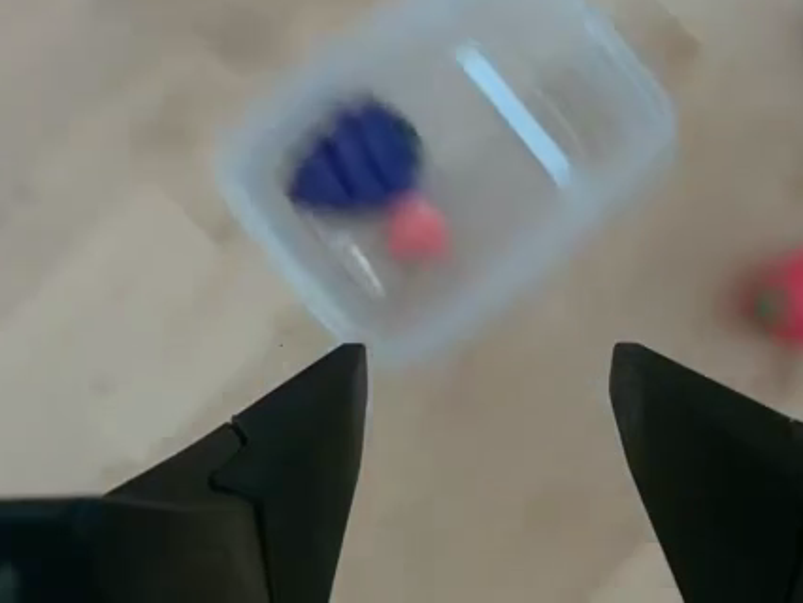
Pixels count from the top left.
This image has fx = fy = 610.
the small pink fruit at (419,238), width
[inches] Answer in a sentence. A grasp on the small pink fruit at (419,238) requires a jaw opening of about 1.0 in.
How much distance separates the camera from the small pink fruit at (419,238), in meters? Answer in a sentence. Measured from the camera, the small pink fruit at (419,238) is 0.274 m away.
